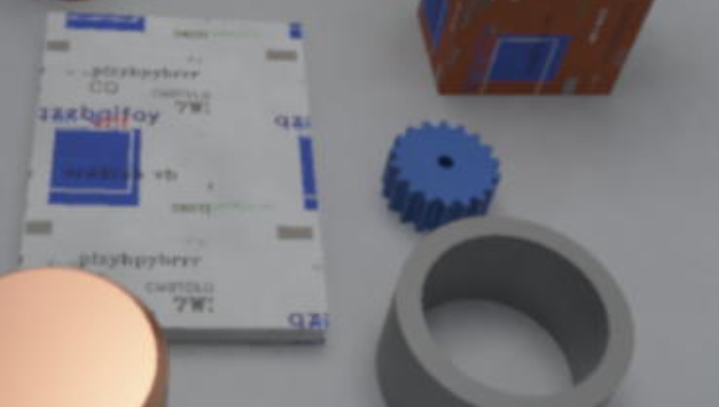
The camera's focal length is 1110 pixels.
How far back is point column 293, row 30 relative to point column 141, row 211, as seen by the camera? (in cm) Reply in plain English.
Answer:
Measured from the camera, point column 293, row 30 sits behind point column 141, row 211 by 9.0cm.
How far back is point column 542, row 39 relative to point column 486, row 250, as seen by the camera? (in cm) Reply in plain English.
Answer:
Measured from the camera, point column 542, row 39 sits behind point column 486, row 250 by 8.7cm.
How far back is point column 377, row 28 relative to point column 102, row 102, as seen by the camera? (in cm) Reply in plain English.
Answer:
Measured from the camera, point column 377, row 28 sits behind point column 102, row 102 by 8.4cm.
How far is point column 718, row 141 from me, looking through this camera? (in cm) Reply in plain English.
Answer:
The depth of point column 718, row 141 is 59.5cm.
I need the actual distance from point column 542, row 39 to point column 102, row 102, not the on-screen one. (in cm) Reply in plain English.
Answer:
The segment joining point column 542, row 39 and point column 102, row 102 has a length of 22.0cm.
